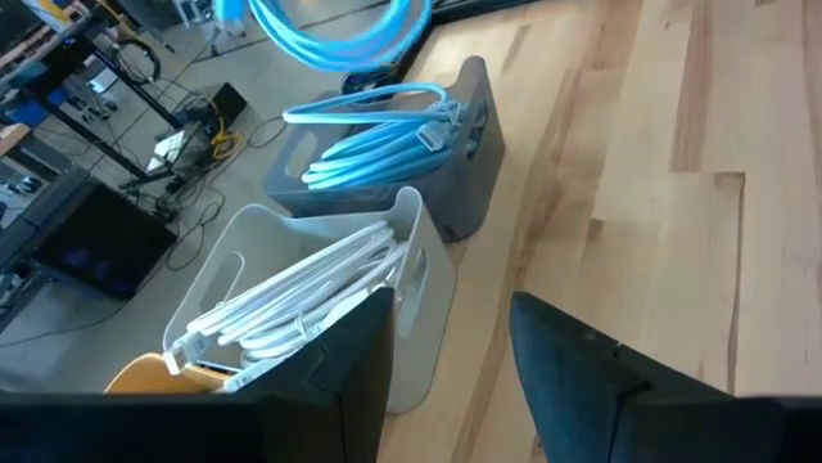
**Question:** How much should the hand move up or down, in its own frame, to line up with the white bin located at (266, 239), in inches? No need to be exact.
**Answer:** Go 3 inches down.

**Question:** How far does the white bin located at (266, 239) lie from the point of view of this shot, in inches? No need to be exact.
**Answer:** About 15 inches from the camera.

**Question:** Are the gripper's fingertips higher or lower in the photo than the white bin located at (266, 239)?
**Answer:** In the photo, the gripper's fingertips appear lower than the white bin located at (266, 239).

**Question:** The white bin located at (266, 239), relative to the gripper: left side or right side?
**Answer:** Should be left.

